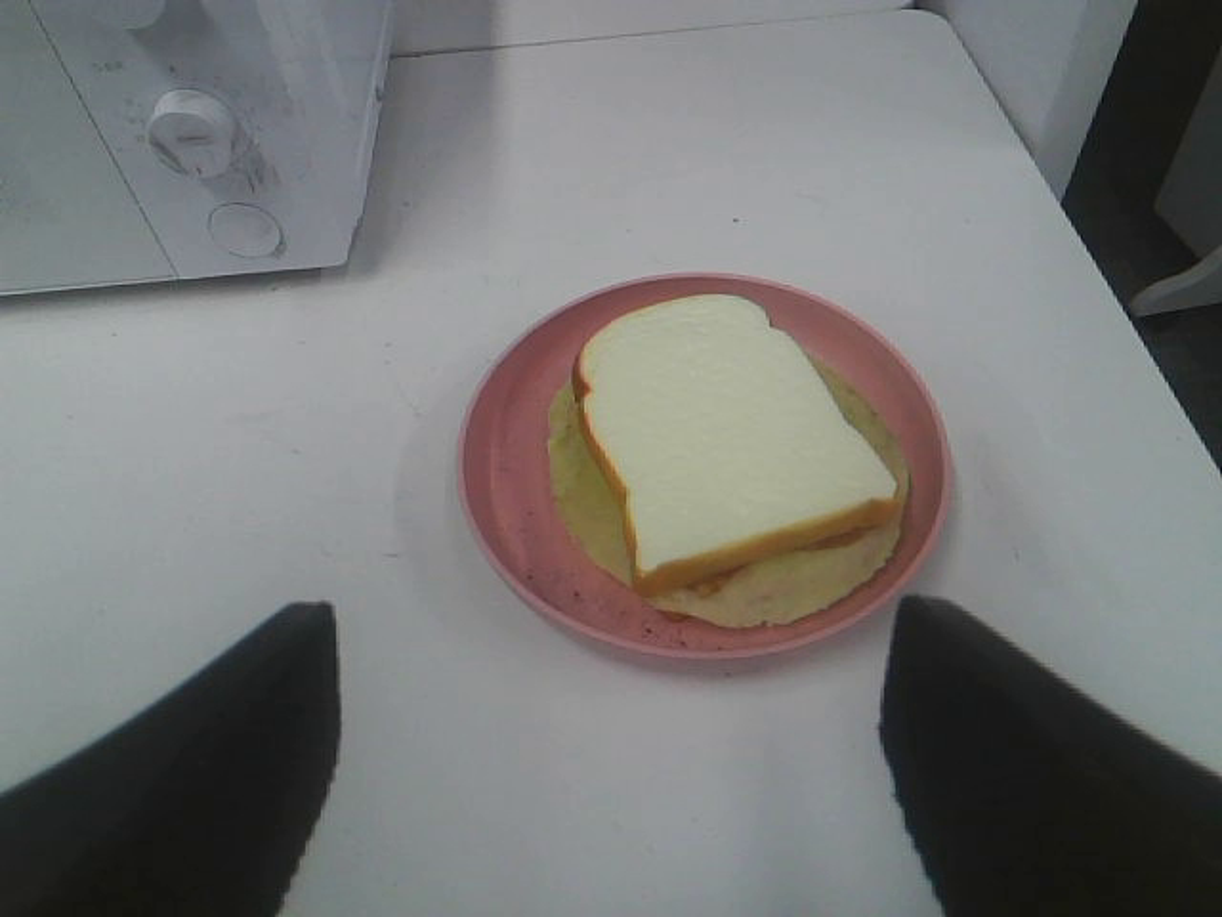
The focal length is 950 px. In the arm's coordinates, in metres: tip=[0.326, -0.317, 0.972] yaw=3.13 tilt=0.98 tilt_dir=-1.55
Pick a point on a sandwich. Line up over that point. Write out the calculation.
Sandwich: pixel (730, 436)
Where the gripper would land: below the picture
Offset right in the picture ≈ 0.043 m
Offset up in the picture ≈ 0.172 m
Picture right, in the arm's axes = (cos(yaw), sin(yaw)) = (cos(3.13), sin(3.13)) = (-1.000, 0.012)
Picture up, in the arm's axes = (-sin(yaw), cos(yaw)) = (-0.012, -1.000)
Move = offset right × picture right + offset up × picture up = 0.043 × (-1.000, 0.012) + 0.172 × (-0.012, -1.000) = (-0.045, -0.171) m
Goal = tip + move = (0.326, -0.317) + (-0.045, -0.171) = (0.281, -0.488) m
Length of the move = √((-0.045)² + (-0.171)²) = 0.177 m
Lined up before moving (within 0.02 m)? 0.177 ≥ 0.02, so no
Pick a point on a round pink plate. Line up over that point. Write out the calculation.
Round pink plate: pixel (512, 480)
Where the gripper would land: below the picture
Offset right in the picture ≈ -0.051 m
Offset up in the picture ≈ 0.183 m
Picture right, in the arm's axes = (cos(yaw), sin(yaw)) = (cos(3.13), sin(3.13)) = (-1.000, 0.012)
Picture up, in the arm's axes = (-sin(yaw), cos(yaw)) = (-0.012, -1.000)
Move = offset right × picture right + offset up × picture up = -0.051 × (-1.000, 0.012) + 0.183 × (-0.012, -1.000) = (0.049, -0.184) m
Goal = tip + move = (0.326, -0.317) + (0.049, -0.184) = (0.375, -0.501) m
Length of the move = √(0.049² + (-0.184)²) = 0.190 m
Lined up before moving (within 0.02 m)? 0.190 ≥ 0.02, so no
